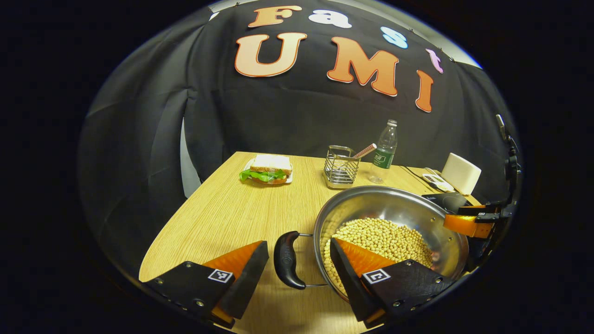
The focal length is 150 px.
Depth estimate for pixel (303,112), please. Roughly is fine.
Answer:
60 centimeters
closest to cam between pixel (360,266) and pixel (302,76)?
Answer:
Pixel (360,266)
Compute the depth of pixel (198,176) in camera coordinates. Roughly is fine.
Answer:
66 centimeters
